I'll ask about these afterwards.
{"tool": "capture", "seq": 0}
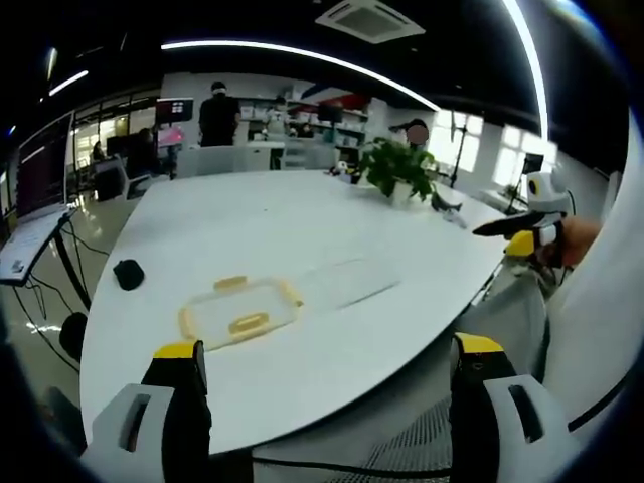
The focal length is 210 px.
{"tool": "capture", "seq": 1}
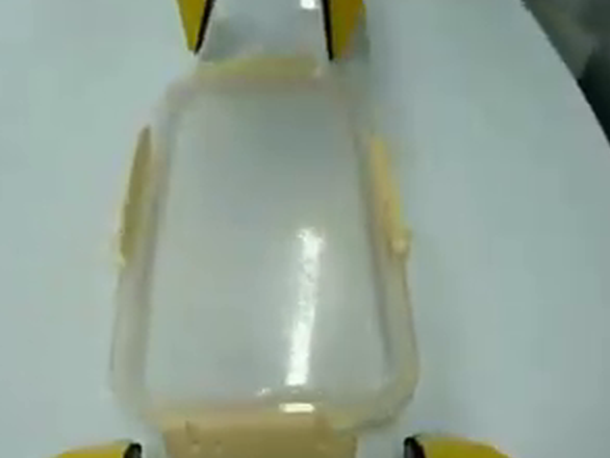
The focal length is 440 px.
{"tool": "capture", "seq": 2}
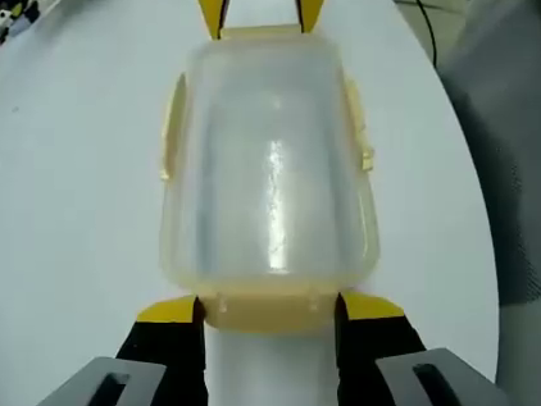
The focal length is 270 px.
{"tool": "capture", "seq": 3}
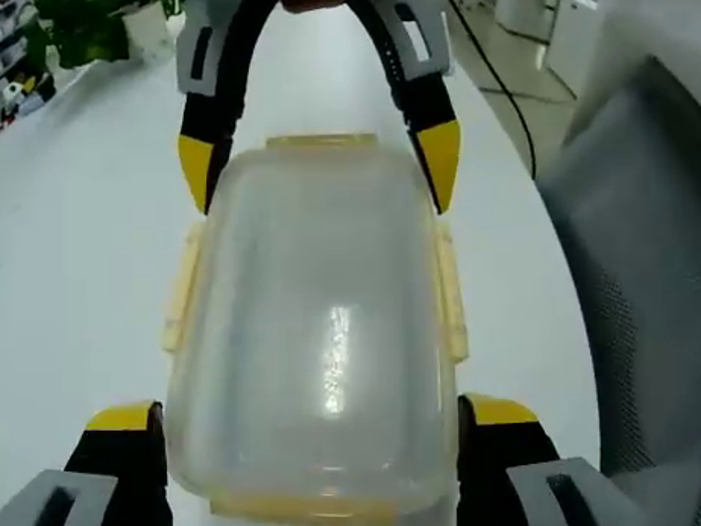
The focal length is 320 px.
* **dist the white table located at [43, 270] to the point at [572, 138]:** 514 mm.
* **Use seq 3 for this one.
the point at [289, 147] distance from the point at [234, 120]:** 44 mm.
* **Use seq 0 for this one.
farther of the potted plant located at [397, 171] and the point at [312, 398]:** The potted plant located at [397, 171].
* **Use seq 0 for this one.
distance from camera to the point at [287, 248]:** 500 mm.
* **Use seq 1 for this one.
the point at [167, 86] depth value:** 238 mm.
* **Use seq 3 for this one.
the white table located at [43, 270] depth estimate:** 203 mm.
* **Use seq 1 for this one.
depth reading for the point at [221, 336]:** 161 mm.
